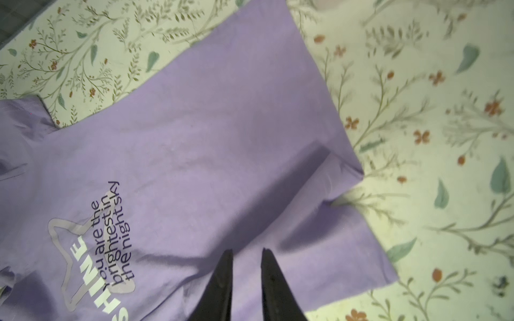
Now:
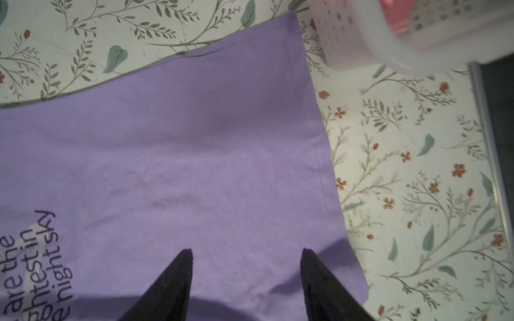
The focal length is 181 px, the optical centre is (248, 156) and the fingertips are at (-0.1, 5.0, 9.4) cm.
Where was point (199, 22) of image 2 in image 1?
[204, 15]
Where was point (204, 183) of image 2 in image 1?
[214, 144]
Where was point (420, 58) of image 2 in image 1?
out of view
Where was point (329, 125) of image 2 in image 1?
[329, 66]
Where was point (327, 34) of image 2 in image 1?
out of view
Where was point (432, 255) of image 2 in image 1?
[510, 199]
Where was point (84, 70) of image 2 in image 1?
[134, 74]
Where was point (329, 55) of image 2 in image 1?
out of view
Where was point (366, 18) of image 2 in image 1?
out of view
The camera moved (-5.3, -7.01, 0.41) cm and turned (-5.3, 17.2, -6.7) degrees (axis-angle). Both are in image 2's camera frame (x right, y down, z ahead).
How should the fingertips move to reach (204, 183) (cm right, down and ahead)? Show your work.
Match in image 1: (214, 144)
Lens distortion: small
Without the rotation = (214, 144) rotated by (5.3, -17.2, 6.7) degrees = (155, 117)
Disparity in y = 117 − 183 = -66 px
Pixels from centre = 117 − 156 = -39 px
Depth = (focal length × move down − pixels from centre × move ahead) ÷ disparity = (181 × (-7.01) − (-39) × 0.41) ÷ (-66) = (-1268.81 − (-15.99)) ÷ (-66) = -1252.82 ÷ (-66) = 19.0 cm
Right of the camera ≈ -4.6 cm
Down from the camera ≈ 2.6 cm
From the fingertips = (right, down, depth) − fingertips = (-4.6, 2.6, 19.0) − (-0.1, 5.0, 9.4) = (-4.5, -2.4, 9.6) cm
If I closed now, would that point be between the fingertips? no
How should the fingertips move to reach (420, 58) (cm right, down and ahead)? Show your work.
Match in image 1: out of view, so can't triangulate
Depth ≈ 10.1 cm
Right of the camera ≈ 9.7 cm
Down from the camera ≈ -5.1 cm
From the fingertips = (right, down, depth) − fingertips = (9.7, -5.1, 10.1) − (-0.1, 5.0, 9.4) = (9.8, -10.1, 0.7) cm
If I closed now, would that point be between the fingertips? no
